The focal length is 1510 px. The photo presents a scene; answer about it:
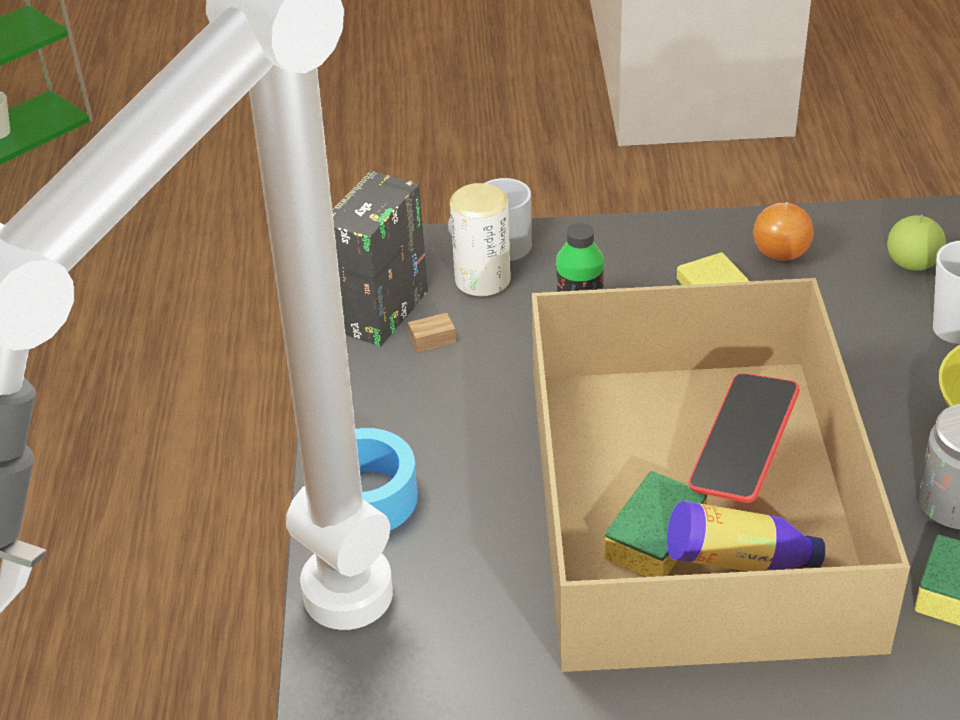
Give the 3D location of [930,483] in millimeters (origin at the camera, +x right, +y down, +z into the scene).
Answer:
(438, 120, 1472)

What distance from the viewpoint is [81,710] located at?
7.027ft

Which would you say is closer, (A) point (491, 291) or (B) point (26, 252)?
(B) point (26, 252)

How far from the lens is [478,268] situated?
175.4cm

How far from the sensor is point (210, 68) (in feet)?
3.33

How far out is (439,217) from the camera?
299.2cm

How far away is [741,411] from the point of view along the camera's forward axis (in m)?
1.51

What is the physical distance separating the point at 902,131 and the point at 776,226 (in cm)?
151.4

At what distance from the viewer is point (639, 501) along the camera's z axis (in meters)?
1.48

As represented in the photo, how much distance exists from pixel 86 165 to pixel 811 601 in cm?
72.3

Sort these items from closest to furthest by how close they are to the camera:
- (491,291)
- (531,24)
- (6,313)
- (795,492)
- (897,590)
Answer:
(6,313), (897,590), (795,492), (491,291), (531,24)

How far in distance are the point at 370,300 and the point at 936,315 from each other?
2.071 feet

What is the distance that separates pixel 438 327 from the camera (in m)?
1.71

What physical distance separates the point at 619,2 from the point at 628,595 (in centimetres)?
190.1

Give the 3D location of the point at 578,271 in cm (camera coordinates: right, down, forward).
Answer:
(10.9, -9.8, 167.7)

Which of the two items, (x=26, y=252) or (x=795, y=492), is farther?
(x=795, y=492)

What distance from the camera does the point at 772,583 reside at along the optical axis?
51.43 inches
